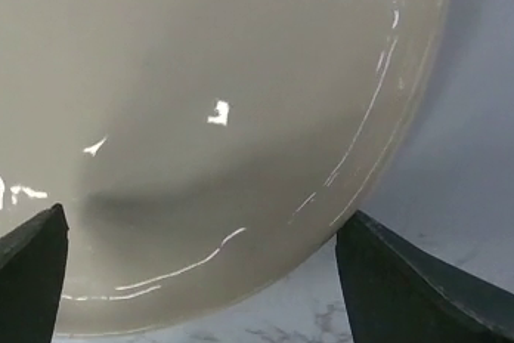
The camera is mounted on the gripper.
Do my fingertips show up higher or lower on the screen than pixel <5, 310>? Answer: higher
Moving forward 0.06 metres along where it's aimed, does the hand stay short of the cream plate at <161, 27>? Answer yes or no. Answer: no
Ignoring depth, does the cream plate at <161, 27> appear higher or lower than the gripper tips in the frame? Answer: higher
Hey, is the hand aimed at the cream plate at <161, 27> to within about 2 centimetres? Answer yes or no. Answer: no
